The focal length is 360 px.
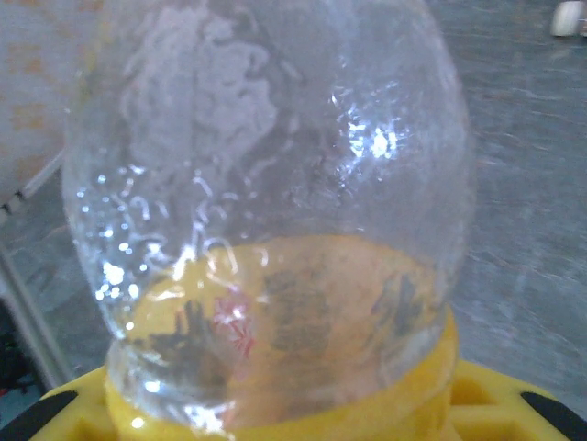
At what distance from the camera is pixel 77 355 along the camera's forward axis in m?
0.416

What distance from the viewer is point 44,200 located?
54.4 centimetres

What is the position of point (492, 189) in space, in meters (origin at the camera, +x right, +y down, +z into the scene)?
(0.194, -0.027, 0.352)

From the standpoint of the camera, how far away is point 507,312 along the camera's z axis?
30.7cm

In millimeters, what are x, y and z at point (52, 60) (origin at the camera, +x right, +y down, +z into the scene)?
(-392, -252, 569)

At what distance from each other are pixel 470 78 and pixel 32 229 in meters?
0.628

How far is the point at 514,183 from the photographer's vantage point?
34.9 centimetres

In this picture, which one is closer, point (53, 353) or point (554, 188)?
point (554, 188)

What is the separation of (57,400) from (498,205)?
1.218ft

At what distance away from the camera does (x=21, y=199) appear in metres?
0.583

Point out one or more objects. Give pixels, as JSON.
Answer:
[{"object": "bottle", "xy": [276, 211]}]

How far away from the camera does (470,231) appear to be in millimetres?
342

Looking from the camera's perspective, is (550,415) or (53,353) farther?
(53,353)

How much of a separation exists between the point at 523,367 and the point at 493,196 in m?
0.155

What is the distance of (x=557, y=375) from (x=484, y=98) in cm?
28.0

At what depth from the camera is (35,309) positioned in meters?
0.463

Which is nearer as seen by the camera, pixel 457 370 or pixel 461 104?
pixel 457 370

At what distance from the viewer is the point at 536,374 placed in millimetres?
284
